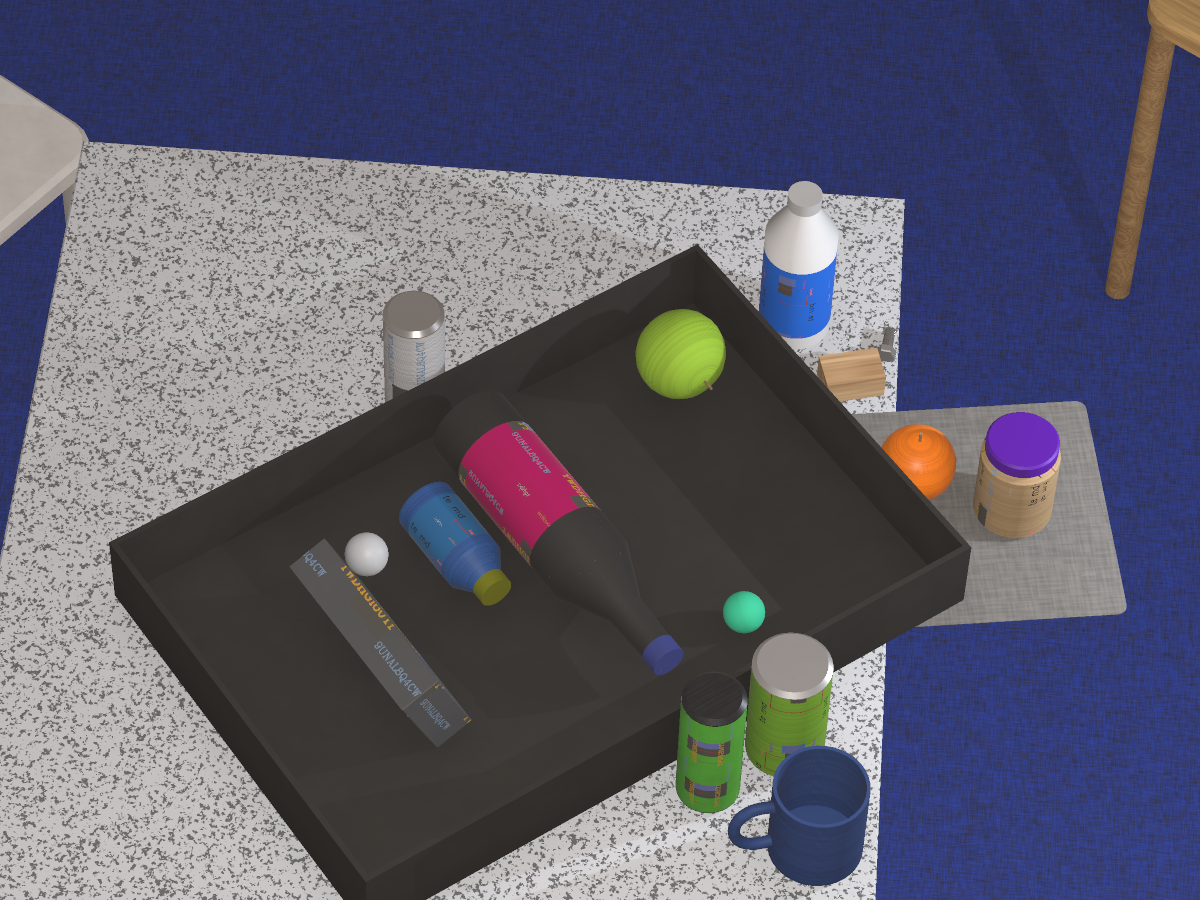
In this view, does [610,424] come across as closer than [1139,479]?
Yes

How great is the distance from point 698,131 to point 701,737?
168.4cm

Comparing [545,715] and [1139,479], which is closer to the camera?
[545,715]

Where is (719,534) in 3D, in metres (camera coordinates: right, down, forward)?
(0.103, 0.073, 3.741)

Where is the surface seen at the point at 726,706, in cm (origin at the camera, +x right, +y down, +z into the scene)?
(10.1, 20.5, 347.2)

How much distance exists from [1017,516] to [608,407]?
37.7cm

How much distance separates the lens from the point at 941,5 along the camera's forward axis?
518.7 cm

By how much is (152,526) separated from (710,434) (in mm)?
505

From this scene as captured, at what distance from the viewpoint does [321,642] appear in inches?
144.15

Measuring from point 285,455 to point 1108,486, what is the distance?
1336 millimetres

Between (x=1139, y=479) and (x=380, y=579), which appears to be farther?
(x=1139, y=479)

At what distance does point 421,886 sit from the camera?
349.1cm

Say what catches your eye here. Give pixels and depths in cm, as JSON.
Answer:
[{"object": "bottle", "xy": [799, 268], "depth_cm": 378.7}]

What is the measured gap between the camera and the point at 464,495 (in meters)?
3.761

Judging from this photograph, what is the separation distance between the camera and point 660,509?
12.323ft

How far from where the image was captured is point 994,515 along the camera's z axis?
3.727m

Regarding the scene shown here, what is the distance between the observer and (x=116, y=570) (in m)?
3.650

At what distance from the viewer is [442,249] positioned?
3937mm
